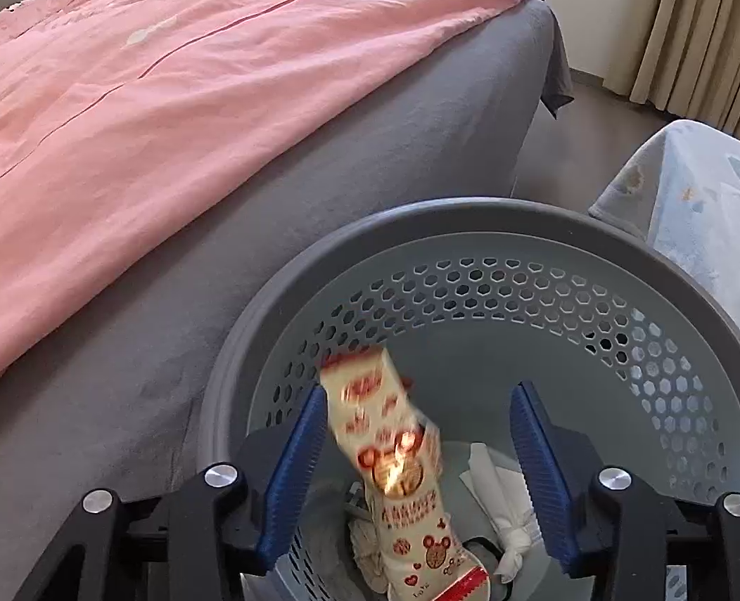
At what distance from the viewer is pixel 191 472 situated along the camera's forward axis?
0.511 feet

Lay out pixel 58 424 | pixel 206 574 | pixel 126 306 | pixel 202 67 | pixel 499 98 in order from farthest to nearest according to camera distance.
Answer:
1. pixel 499 98
2. pixel 202 67
3. pixel 126 306
4. pixel 58 424
5. pixel 206 574

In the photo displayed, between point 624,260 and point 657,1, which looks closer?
point 624,260

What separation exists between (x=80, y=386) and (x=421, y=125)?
0.956 feet

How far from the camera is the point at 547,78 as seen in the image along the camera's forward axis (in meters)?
0.947

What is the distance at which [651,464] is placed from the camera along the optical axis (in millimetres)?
221

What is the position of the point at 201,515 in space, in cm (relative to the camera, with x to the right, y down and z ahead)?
(-3.1, 3.8, 6.7)

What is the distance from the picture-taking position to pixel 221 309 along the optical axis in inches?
7.57

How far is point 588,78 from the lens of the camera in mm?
1626

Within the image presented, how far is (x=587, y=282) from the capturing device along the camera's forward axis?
243 mm

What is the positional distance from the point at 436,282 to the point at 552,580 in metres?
0.285

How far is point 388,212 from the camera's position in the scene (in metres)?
0.228

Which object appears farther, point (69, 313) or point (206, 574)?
point (69, 313)

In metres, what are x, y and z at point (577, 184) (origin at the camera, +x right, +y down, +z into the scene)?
(0.600, -0.342, 1.130)

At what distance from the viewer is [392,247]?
0.236 meters

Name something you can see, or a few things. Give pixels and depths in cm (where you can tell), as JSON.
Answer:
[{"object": "grey perforated basket", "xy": [486, 244], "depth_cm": 24.9}, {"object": "pink blanket", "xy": [120, 95], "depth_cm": 22.0}, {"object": "red-and-cream snack wrapper", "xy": [394, 469]}]

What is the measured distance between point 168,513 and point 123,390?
4.07 inches

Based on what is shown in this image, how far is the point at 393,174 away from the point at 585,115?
1554 millimetres
